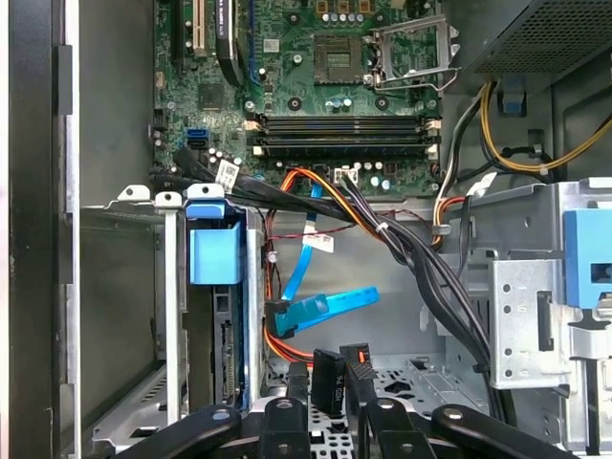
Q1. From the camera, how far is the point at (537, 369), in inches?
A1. That's 7.0 in.

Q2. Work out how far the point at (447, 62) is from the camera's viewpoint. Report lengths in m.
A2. It's 0.302 m away.

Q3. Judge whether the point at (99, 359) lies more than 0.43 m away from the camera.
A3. no

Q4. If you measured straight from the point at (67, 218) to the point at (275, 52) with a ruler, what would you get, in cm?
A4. Roughly 23.2 cm in a straight line.

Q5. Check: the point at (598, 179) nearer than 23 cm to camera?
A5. yes

